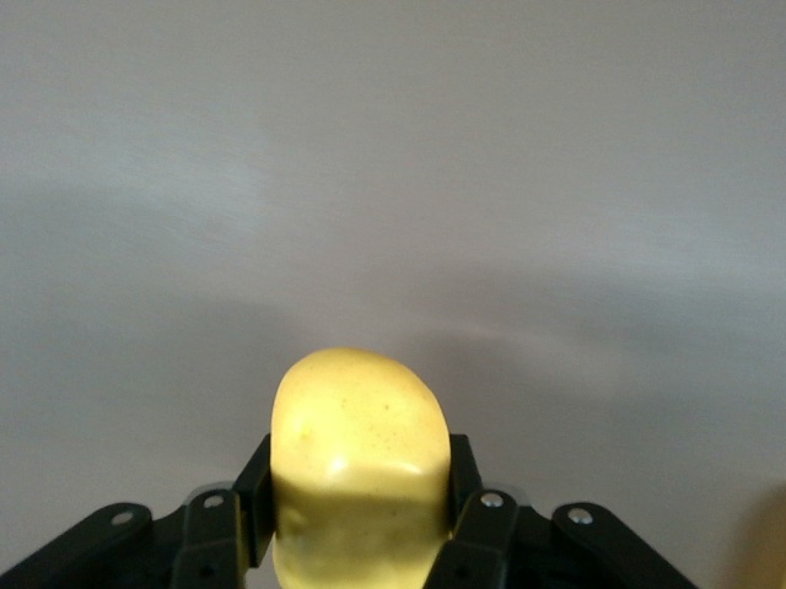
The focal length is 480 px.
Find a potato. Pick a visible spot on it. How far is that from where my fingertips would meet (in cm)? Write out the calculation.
Where the fingertips would meet: at (366, 479), depth ≈ 16.4 cm
Potato: at (359, 428), depth ≈ 13.7 cm
Ahead = object depth - fingertip depth = 13.7 - 16.4 = -2.7 cm
Right of the fingertips ≈ 0.0 cm
Down from the fingertips ≈ -2.5 cm
Distance = √(ahead² + right² + down²) = √((-2.7)² + 0.0² + (-2.5)²) = 3.7 cm
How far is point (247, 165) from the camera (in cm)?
24.4
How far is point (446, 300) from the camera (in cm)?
24.8
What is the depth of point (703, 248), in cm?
24.4
